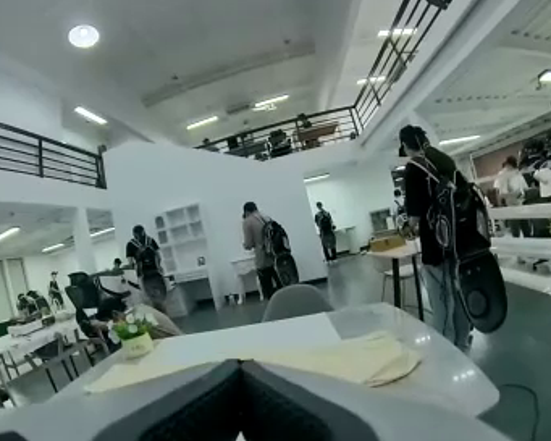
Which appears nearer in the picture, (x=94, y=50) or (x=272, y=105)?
(x=94, y=50)

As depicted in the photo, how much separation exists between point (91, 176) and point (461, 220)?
616.1cm

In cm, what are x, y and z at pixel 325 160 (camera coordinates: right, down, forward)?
(124.5, -147.5, 601.3)

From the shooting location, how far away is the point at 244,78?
24.126ft

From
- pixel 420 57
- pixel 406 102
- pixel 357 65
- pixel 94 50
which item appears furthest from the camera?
pixel 357 65

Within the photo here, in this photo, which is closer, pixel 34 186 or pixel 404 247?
pixel 404 247

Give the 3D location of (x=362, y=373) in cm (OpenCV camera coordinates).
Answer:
(21.0, 34.7, 49.4)

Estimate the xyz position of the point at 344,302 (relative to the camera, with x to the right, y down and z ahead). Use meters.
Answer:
(0.973, 1.115, 3.227)

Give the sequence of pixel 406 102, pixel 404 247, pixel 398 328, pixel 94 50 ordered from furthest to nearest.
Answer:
pixel 94 50 → pixel 406 102 → pixel 404 247 → pixel 398 328

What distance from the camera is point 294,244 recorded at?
4.476 m

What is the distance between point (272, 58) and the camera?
6982mm

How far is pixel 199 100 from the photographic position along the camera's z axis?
7.824m

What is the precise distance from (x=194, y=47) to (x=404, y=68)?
522.6cm

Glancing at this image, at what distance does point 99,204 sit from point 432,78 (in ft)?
20.139

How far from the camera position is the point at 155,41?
5021mm

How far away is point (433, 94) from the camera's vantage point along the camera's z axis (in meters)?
2.979

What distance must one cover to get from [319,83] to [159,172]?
252.36 inches

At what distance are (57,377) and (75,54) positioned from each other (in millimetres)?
6670

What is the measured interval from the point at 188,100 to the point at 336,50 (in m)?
4.948

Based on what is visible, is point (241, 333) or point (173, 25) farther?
point (173, 25)

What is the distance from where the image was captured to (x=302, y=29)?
6.016m

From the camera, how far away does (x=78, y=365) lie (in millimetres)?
2076

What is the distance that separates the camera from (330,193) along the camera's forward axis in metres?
6.486
